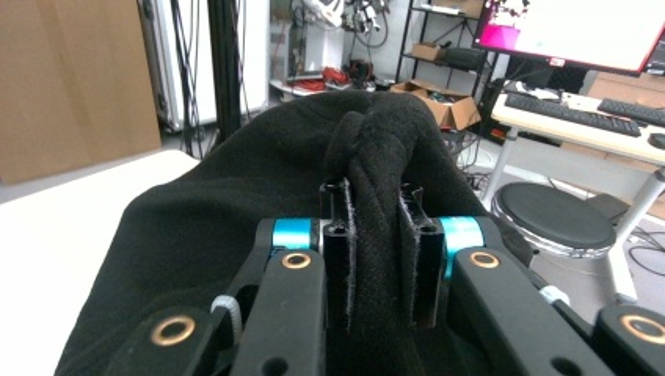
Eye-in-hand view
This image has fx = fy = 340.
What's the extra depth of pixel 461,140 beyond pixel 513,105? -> Approximately 52 cm.
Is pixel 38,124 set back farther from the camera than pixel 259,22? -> No.
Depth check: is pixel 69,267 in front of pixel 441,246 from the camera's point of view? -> No.
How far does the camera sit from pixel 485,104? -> Approximately 265 cm.
